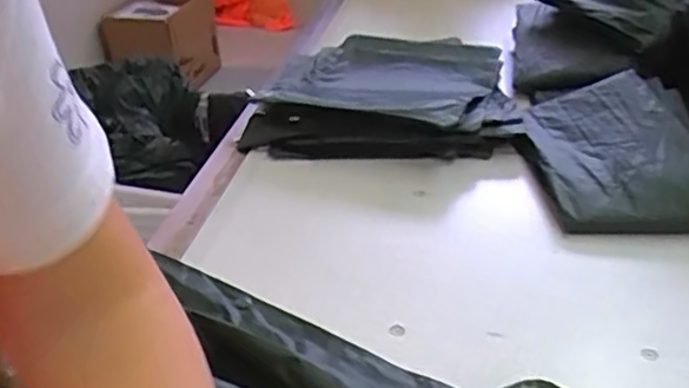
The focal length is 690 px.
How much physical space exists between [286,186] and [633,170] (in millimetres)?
415

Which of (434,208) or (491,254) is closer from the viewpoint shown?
(491,254)

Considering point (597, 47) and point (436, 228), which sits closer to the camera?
point (436, 228)

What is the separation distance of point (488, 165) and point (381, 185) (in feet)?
0.46

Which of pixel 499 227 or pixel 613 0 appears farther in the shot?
pixel 613 0

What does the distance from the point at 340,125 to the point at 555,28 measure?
0.45 meters

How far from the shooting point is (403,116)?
89.1cm

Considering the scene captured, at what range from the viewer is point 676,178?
75.7 centimetres

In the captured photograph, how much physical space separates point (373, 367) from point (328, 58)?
662 millimetres

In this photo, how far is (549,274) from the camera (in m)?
0.69

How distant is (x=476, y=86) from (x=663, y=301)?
1.522 feet

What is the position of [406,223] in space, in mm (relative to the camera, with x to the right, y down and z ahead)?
(74, 35, 813)

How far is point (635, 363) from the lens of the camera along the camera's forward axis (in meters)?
0.58

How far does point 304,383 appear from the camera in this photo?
498mm

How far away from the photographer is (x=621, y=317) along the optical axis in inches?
24.65

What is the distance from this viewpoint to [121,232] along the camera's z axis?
34.2 cm

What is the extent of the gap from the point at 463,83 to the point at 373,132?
21.1 cm

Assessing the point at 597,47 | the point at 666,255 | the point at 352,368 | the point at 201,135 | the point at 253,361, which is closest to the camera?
the point at 253,361

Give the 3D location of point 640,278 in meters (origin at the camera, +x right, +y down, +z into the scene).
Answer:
(0.289, 0.083, 0.667)

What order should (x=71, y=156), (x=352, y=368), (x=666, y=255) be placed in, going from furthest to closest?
(x=666, y=255) > (x=352, y=368) > (x=71, y=156)

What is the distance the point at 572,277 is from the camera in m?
0.69

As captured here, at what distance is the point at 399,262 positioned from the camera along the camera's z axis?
74.0cm

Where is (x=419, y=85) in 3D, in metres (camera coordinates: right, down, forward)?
(0.112, -0.161, 1.026)
